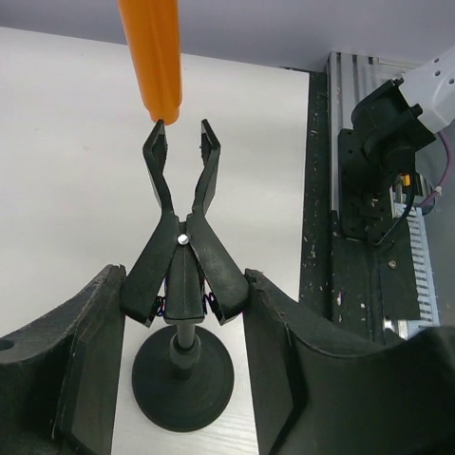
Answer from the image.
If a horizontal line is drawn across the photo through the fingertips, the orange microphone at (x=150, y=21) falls above it.
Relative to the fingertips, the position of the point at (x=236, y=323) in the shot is lower.
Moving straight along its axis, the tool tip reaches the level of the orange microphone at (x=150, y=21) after 13.8 centimeters.
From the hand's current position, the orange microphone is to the left.
